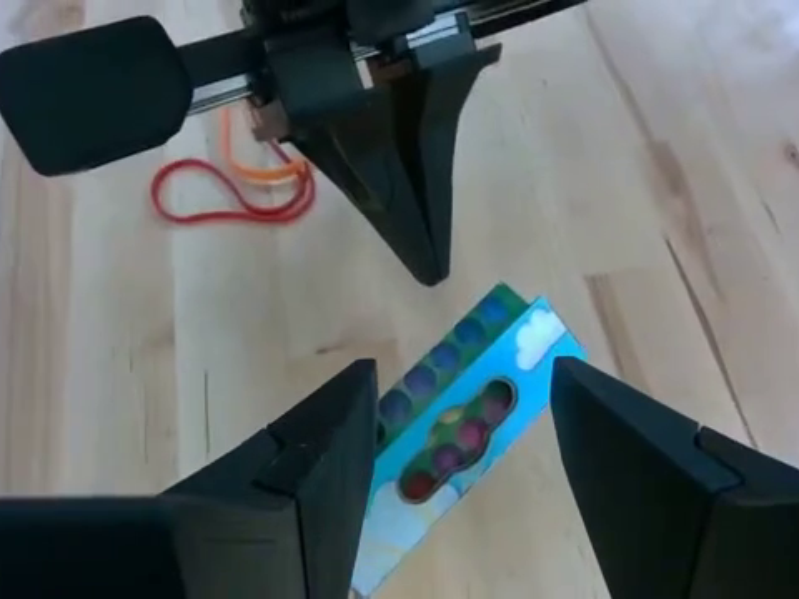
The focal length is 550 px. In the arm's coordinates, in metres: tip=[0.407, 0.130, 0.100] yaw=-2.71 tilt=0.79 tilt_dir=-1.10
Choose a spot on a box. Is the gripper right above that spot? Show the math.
Box: pixel (458, 408)
Spot straight below the gripper: (474, 405)
Error right in the image ~ -0.004 m
Error up in the image ~ -0.001 m
Image right, in the arm's axes = (cos(yaw), sin(yaw)) = (cos(-2.71), sin(-2.71)) = (-0.908, -0.418)
Image up, in the arm's axes = (-sin(yaw), cos(yaw)) = (0.418, -0.908)
Move = error right * image right + error up * image up = -0.004 * (-0.908, -0.418) + (-0.001) * (0.418, -0.908) = (0.003, 0.003) m
New position = tip + move = (0.407, 0.130) + (0.003, 0.003) = (0.410, 0.133) m
Distance to move = sqrt(0.003**2 + 0.003**2) = 0.004 m
Lined up (within 0.02 m)? 0.004 < 0.02, so yes
